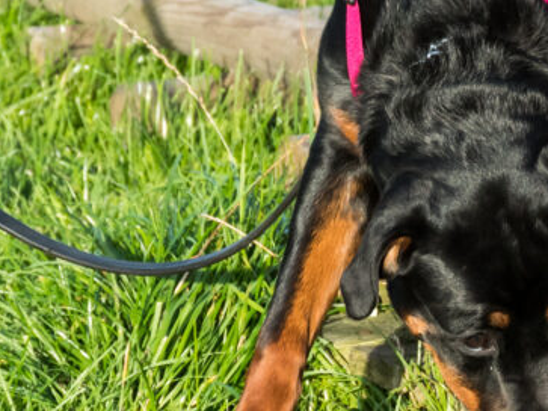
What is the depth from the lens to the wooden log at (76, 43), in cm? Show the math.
Edges: (28, 46), (115, 37)
Actual size across the line of sight ≈ 26.5 cm
Size in pixels = √((115 − 28)² + (46 − 37)²) = 87 px
Focal length ≈ 3370 px
Distance = focal length × actual size / size in pixels = 3370 × 26.5 / 87 = 1026.5 cm
